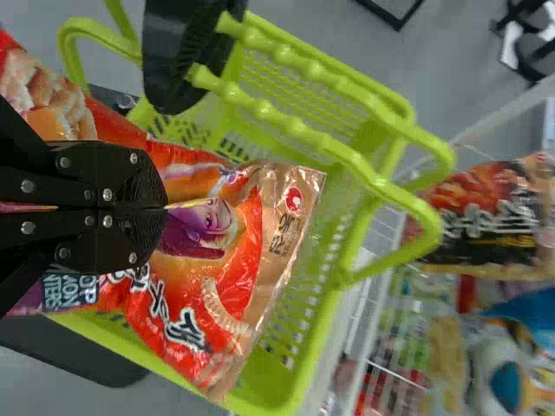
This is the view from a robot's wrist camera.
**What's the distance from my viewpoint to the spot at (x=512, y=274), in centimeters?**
46.9

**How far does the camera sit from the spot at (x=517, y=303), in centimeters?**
46.3

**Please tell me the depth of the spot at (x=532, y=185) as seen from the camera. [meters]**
0.443

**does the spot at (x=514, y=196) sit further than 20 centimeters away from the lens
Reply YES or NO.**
YES

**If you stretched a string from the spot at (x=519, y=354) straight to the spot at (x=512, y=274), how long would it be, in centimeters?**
10.8

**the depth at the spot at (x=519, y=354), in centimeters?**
41.2

